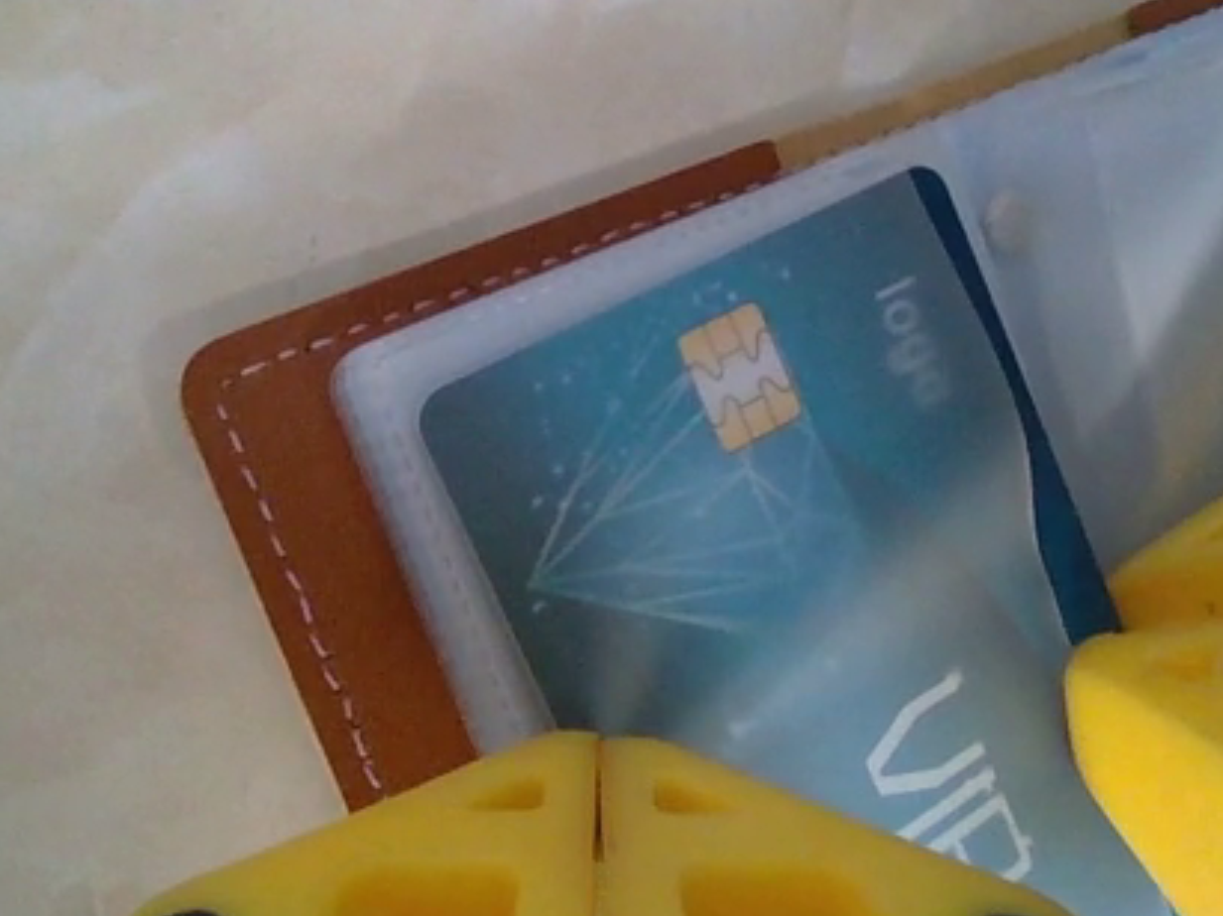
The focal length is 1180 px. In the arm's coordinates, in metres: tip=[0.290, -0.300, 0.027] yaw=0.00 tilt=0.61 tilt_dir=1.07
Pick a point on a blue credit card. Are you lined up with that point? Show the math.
Blue credit card: at (766, 510)
Spot straight below the gripper: (552, 755)
Gap right in the image: about 0.015 m
Gap up in the image: about 0.023 m
Image right, in the arm's axes = (cos(yaw), sin(yaw)) = (cos(0.00), sin(0.00)) = (1.000, 0.000)
Image up, in the arm's axes = (-sin(yaw), cos(yaw)) = (0.000, 1.000)
Move = gap right * image right + gap up * image up = 0.015 * (1.000, 0.000) + 0.023 * (0.000, 1.000) = (0.015, 0.023) m
New position = tip + move = (0.290, -0.300) + (0.015, 0.023) = (0.305, -0.277) m
Length of the move = sqrt(0.015^2 + 0.023^2) = 0.027 m
Lined up (within 0.02 m)? 0.027 >= 0.02, so no
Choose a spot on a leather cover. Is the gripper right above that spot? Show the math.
Leather cover: at (257, 391)
Spot straight below the gripper: (552, 755)
Gap right in the image: about -0.027 m
Gap up in the image: about 0.033 m
Image right, in the arm's axes = (cos(yaw), sin(yaw)) = (cos(0.00), sin(0.00)) = (1.000, 0.000)
Image up, in the arm's axes = (-sin(yaw), cos(yaw)) = (0.000, 1.000)
Move = gap right * image right + gap up * image up = -0.027 * (1.000, 0.000) + 0.033 * (0.000, 1.000) = (-0.027, 0.033) m
New position = tip + move = (0.290, -0.300) + (-0.027, 0.033) = (0.263, -0.267) m
Length of the move = sqrt((-0.027)^2 + 0.033^2) = 0.043 m
Lined up (within 0.02 m)? 0.043 >= 0.02, so no
